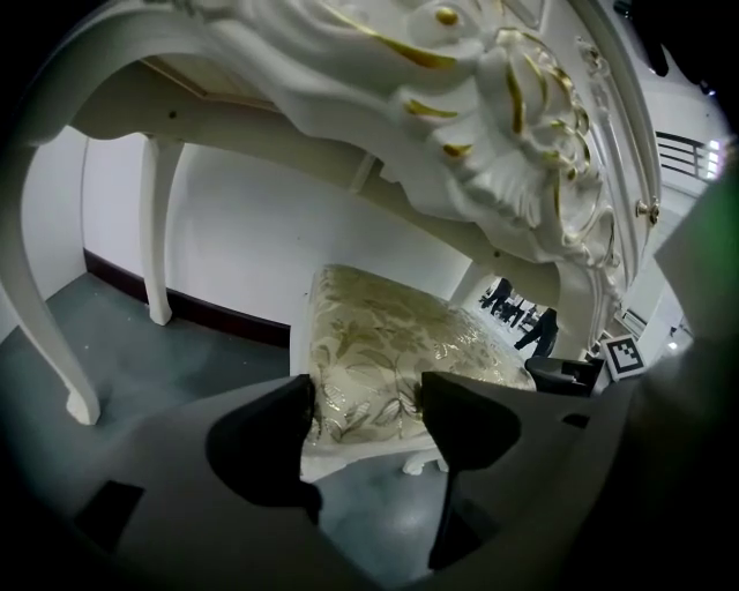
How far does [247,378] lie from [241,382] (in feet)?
0.070

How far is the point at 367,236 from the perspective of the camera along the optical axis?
1.518 ft

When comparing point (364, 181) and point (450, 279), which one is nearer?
point (364, 181)

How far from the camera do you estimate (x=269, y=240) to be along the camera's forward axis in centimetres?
40.5

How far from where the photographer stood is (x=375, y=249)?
0.489 metres

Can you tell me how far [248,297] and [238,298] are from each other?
0.034 metres

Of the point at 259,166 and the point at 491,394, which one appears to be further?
the point at 259,166

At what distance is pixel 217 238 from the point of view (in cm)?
36.1

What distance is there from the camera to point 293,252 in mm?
437

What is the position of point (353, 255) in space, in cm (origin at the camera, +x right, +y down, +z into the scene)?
(-4.3, -10.8, 48.4)

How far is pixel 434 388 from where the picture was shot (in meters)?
0.075

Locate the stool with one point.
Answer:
(380, 336)

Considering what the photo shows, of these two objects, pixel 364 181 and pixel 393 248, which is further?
pixel 393 248

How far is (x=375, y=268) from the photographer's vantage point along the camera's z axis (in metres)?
0.521

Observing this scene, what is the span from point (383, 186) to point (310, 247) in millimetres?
241

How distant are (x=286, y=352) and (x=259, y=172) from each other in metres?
0.525

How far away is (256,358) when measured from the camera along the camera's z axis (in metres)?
0.461

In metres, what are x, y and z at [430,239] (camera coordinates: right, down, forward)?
(0.187, -0.167, 0.507)
